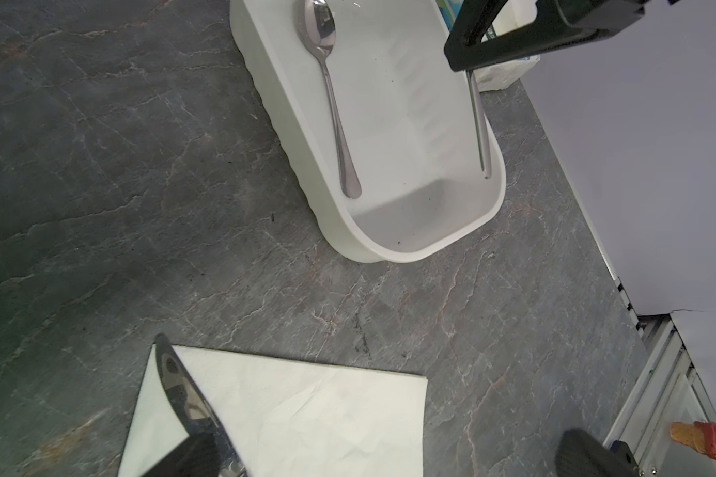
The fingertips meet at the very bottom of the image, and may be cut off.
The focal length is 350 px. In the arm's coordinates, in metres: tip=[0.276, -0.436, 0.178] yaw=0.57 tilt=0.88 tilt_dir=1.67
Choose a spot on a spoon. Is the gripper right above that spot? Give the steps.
Spoon: at (331, 90)
Going straight down, the gripper lands at: (258, 405)
Offset right in the image ≈ 0.038 m
Offset up in the image ≈ 0.236 m
Image right, in the arm's axes = (cos(yaw), sin(yaw)) = (cos(0.57), sin(0.57)) = (0.842, 0.540)
Image up, in the arm's axes = (-sin(yaw), cos(yaw)) = (-0.540, 0.842)
Move = offset right × image right + offset up × image up = 0.038 × (0.842, 0.540) + 0.236 × (-0.540, 0.842) = (-0.095, 0.219) m
Goal = tip + move = (0.276, -0.436) + (-0.095, 0.219) = (0.181, -0.217) m
Length of the move = √((-0.095)² + 0.219²) = 0.239 m
Lined up (within 0.02 m)? 0.239 ≥ 0.02, so no
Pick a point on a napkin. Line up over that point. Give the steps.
Napkin: at (334, 433)
Going straight down, the gripper lands at: (258, 405)
Offset right in the image ≈ 0.054 m
Offset up in the image ≈ -0.020 m
Image right, in the arm's axes = (cos(yaw), sin(yaw)) = (cos(0.57), sin(0.57)) = (0.842, 0.540)
Image up, in the arm's axes = (-sin(yaw), cos(yaw)) = (-0.540, 0.842)
Move = offset right × image right + offset up × image up = 0.054 × (0.842, 0.540) + (-0.020) × (-0.540, 0.842) = (0.056, 0.012) m
Goal = tip + move = (0.276, -0.436) + (0.056, 0.012) = (0.332, -0.424) m
Length of the move = √(0.056² + 0.012²) = 0.057 m
Lined up to begin with (within 0.02 m)? 0.057 ≥ 0.02, so no
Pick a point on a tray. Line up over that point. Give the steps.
Tray: at (307, 165)
Going straight down, the gripper lands at: (258, 405)
Offset right in the image ≈ 0.010 m
Offset up in the image ≈ 0.141 m
Image right, in the arm's axes = (cos(yaw), sin(yaw)) = (cos(0.57), sin(0.57)) = (0.842, 0.540)
Image up, in the arm's axes = (-sin(yaw), cos(yaw)) = (-0.540, 0.842)
Move = offset right × image right + offset up × image up = 0.010 × (0.842, 0.540) + 0.141 × (-0.540, 0.842) = (-0.068, 0.124) m
Goal = tip + move = (0.276, -0.436) + (-0.068, 0.124) = (0.208, -0.312) m
Length of the move = √((-0.068)² + 0.124²) = 0.141 m
Lined up to begin with (within 0.02 m)? 0.141 ≥ 0.02, so no
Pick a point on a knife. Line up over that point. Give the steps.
Knife: at (195, 411)
Going straight down, the gripper lands at: (258, 405)
Offset right in the image ≈ -0.037 m
Offset up in the image ≈ -0.001 m
Image right, in the arm's axes = (cos(yaw), sin(yaw)) = (cos(0.57), sin(0.57)) = (0.842, 0.540)
Image up, in the arm's axes = (-sin(yaw), cos(yaw)) = (-0.540, 0.842)
Move = offset right × image right + offset up × image up = -0.037 × (0.842, 0.540) + (-0.001) × (-0.540, 0.842) = (-0.031, -0.021) m
Goal = tip + move = (0.276, -0.436) + (-0.031, -0.021) = (0.245, -0.457) m
Length of the move = √((-0.031)² + (-0.021)²) = 0.037 m
Lined up to begin with (within 0.02 m)? 0.037 ≥ 0.02, so no
